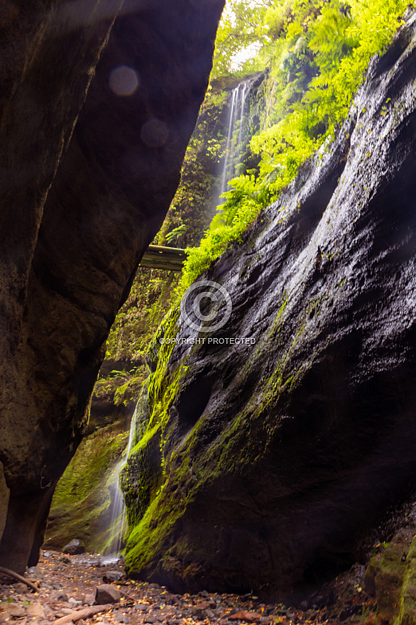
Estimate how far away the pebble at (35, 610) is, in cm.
354.3
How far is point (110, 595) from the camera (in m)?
4.24
